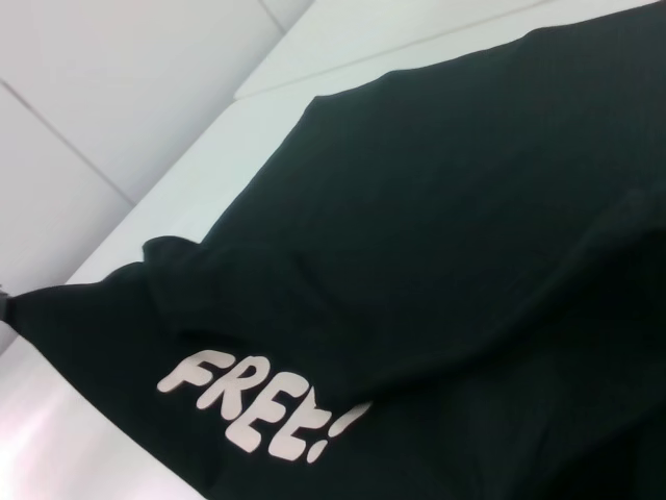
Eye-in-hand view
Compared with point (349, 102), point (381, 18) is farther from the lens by 0.148 meters.
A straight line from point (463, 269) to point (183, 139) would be 0.735 meters long.
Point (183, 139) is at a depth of 1.000 meters.
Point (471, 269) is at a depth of 0.361 meters.
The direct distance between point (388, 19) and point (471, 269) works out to 0.509 meters.
